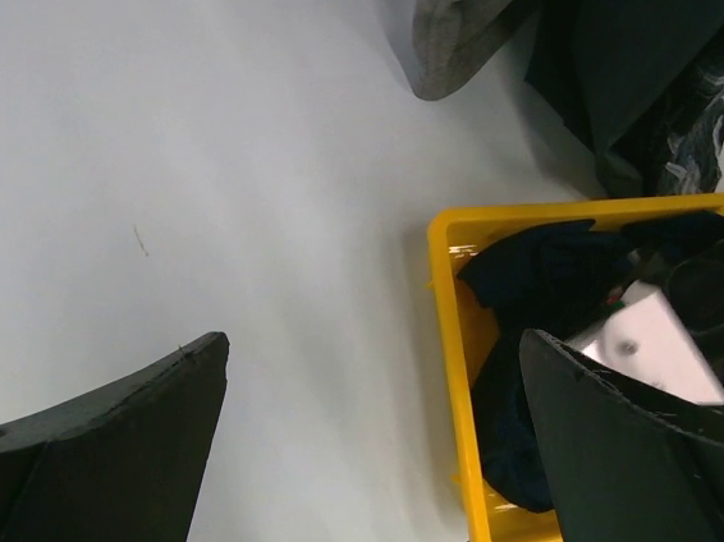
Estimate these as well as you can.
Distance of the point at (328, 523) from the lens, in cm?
around 37 centimetres
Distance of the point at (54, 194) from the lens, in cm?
around 38 centimetres
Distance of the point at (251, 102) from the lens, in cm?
around 42 centimetres
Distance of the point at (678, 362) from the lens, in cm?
around 20 centimetres
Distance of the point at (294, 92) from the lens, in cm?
around 43 centimetres
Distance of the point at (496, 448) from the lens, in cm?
around 36 centimetres
